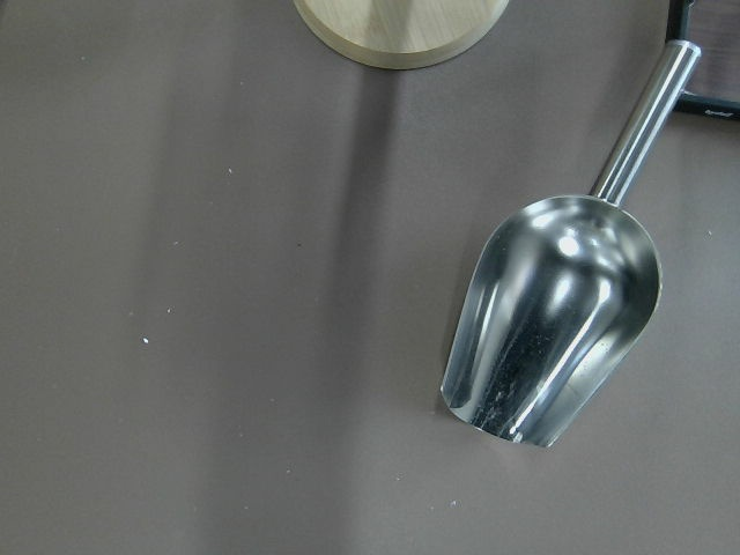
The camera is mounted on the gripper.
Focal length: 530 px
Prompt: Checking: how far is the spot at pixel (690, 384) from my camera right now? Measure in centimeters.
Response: 32.0

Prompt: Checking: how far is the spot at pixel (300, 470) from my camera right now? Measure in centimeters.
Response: 32.3

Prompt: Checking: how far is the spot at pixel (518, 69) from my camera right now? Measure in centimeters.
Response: 33.5

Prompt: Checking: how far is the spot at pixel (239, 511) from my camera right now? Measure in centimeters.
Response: 32.3

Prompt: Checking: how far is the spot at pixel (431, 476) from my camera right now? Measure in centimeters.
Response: 32.1

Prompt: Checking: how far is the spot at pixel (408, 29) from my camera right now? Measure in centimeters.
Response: 32.7

